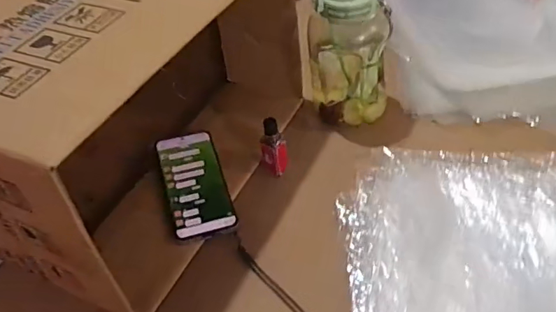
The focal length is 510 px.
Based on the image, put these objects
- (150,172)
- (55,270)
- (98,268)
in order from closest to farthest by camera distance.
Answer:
(98,268) → (55,270) → (150,172)

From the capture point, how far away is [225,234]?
0.615 m

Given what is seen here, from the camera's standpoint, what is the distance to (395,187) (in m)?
0.609

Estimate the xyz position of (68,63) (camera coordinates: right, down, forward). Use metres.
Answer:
(-0.189, -0.085, 0.482)

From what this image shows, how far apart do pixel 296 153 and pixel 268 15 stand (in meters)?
0.190

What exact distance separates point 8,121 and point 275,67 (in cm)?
36.7

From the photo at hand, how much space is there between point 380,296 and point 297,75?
344 mm

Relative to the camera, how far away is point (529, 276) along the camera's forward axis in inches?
20.34

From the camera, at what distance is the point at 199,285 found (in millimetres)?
607

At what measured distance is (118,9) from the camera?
531 mm

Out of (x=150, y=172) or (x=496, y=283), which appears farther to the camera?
(x=150, y=172)

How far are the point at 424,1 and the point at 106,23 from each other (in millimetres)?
617

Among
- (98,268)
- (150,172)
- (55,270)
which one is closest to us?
(98,268)

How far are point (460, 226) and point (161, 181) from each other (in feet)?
1.202

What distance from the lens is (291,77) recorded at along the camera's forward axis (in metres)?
0.728

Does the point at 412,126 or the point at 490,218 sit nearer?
the point at 490,218

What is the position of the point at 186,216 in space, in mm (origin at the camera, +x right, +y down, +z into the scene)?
(-107, 72, 622)

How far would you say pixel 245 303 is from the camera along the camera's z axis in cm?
57.8

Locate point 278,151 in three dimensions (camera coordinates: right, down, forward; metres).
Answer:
(0.003, -0.006, 0.650)

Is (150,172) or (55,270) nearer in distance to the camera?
(55,270)

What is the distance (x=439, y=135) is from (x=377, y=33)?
0.167 meters

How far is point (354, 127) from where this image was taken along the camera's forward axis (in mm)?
715

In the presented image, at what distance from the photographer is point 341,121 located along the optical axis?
0.722 m
